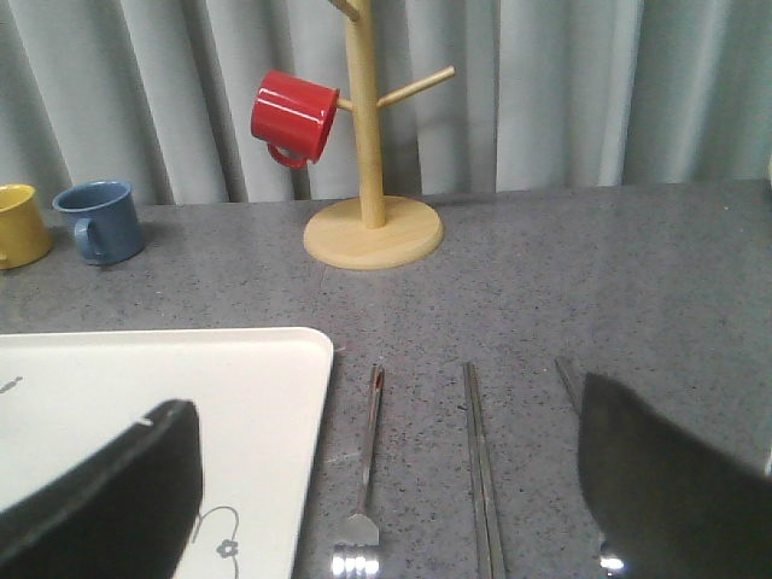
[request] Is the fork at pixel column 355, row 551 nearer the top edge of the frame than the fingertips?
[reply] no
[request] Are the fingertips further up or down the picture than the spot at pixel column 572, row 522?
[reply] up
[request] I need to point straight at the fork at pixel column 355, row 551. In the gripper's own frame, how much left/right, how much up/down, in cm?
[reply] left: 1.9 centimetres / down: 18.5 centimetres
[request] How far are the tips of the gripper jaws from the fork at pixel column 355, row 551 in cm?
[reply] 24.3 centimetres
